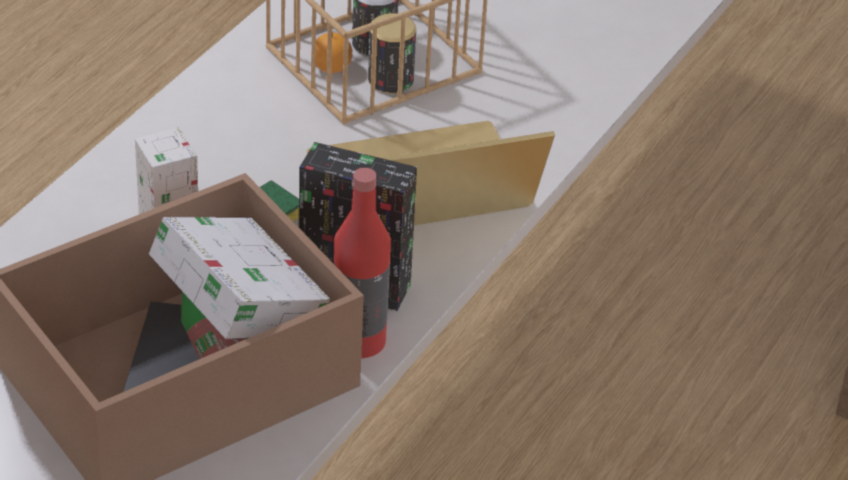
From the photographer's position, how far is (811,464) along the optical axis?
3.992 meters

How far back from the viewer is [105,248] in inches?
119.57

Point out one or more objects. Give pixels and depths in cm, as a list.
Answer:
- box (234, 274): 292.5 cm

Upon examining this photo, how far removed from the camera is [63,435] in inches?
114.95

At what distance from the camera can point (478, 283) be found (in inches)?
128.03

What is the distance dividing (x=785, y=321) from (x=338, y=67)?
1175 millimetres

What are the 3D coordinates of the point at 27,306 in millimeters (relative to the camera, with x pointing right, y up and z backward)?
(-537, -90, -3013)

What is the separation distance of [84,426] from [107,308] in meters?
0.313

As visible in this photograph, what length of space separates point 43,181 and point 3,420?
1561 mm

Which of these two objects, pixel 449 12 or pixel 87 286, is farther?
pixel 449 12

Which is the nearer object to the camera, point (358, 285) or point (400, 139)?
point (358, 285)

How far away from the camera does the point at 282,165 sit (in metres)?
3.412

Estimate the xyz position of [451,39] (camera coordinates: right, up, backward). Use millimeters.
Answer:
(45, 330, -3658)

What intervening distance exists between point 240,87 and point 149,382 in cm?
85.9

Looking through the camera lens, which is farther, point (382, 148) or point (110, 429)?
point (382, 148)

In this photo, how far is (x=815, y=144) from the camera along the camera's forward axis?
4689mm

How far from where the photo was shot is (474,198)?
3.297 m

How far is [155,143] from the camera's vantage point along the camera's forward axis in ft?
10.294
